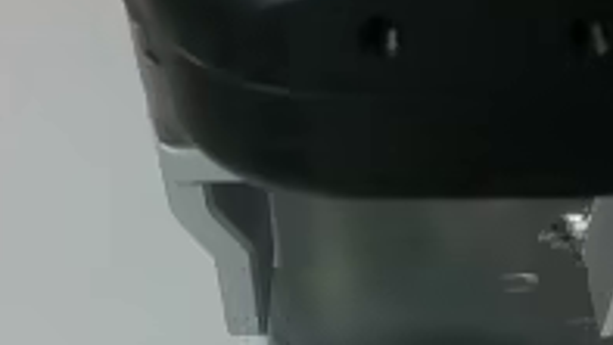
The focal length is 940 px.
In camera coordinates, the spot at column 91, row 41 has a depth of 244 mm.
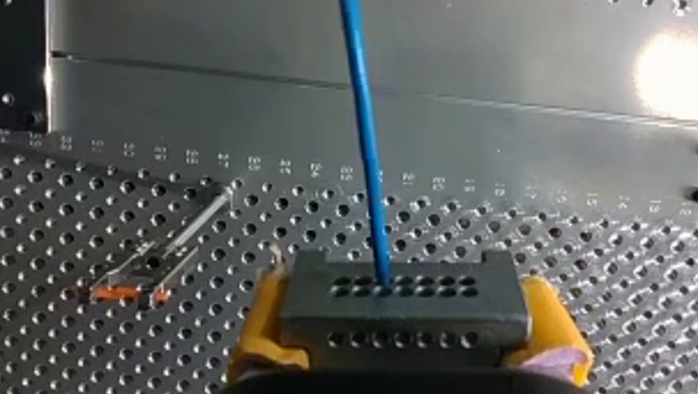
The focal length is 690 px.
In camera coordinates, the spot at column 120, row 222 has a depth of 471 mm.
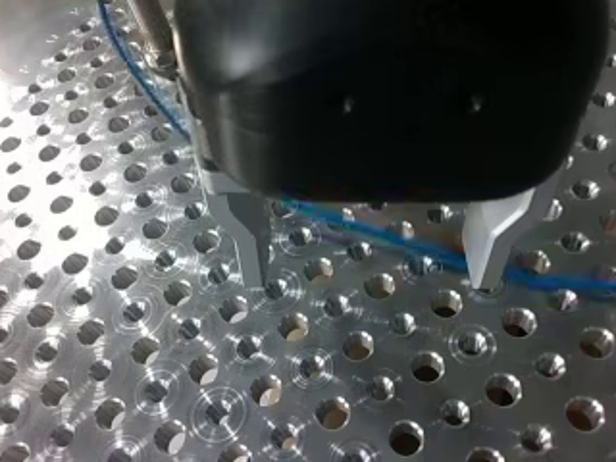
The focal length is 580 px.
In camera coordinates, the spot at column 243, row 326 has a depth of 176 mm.
